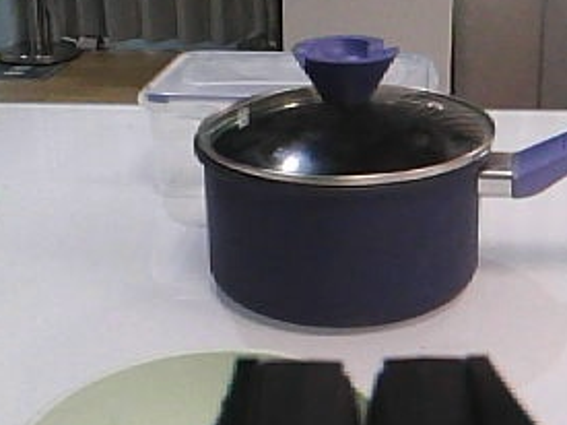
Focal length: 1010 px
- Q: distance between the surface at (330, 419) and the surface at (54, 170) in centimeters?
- about 70.6 cm
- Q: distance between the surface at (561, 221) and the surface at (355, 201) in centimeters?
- about 21.5 cm
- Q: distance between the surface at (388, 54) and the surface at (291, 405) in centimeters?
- about 47.2 cm
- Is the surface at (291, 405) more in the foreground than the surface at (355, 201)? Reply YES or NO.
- YES
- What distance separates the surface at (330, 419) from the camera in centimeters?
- about 10.2 cm
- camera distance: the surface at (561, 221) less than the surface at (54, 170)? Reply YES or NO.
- YES
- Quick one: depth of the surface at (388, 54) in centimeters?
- about 56.0 cm
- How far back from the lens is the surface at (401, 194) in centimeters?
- about 51.9 cm
